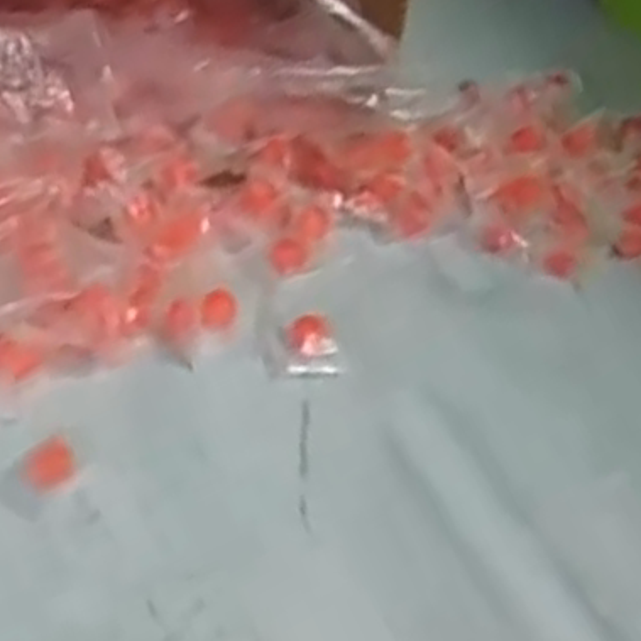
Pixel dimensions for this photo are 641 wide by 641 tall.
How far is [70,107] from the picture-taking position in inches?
23.79

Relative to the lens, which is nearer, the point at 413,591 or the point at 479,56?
the point at 413,591

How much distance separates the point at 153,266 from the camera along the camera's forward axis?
2.051 ft

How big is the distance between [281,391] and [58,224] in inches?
6.08

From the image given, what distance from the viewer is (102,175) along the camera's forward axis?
65.5 centimetres

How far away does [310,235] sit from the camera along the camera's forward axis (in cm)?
67.9

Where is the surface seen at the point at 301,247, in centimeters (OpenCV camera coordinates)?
(-1.1, -4.4, 67.5)

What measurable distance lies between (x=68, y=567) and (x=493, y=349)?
262 mm

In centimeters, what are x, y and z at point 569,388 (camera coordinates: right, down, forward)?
(13.7, 3.7, 61.1)

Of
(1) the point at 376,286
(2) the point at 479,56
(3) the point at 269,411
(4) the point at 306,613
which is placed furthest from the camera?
(2) the point at 479,56

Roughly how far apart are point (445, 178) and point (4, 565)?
35.3cm

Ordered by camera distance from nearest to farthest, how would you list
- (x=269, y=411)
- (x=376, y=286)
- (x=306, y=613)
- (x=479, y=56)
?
1. (x=306, y=613)
2. (x=269, y=411)
3. (x=376, y=286)
4. (x=479, y=56)

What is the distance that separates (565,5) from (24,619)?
2.216 feet

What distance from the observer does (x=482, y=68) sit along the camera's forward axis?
949mm

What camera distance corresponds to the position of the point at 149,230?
642 millimetres

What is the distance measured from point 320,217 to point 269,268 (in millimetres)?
49

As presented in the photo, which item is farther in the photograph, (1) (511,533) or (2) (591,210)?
(2) (591,210)

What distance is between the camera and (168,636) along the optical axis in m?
0.501

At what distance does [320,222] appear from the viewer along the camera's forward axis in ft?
2.244

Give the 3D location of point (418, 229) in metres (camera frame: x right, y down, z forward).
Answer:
(0.061, -0.057, 0.696)

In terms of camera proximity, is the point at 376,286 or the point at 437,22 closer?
the point at 376,286

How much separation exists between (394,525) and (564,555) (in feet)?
0.276

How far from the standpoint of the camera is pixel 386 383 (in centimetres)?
61.2
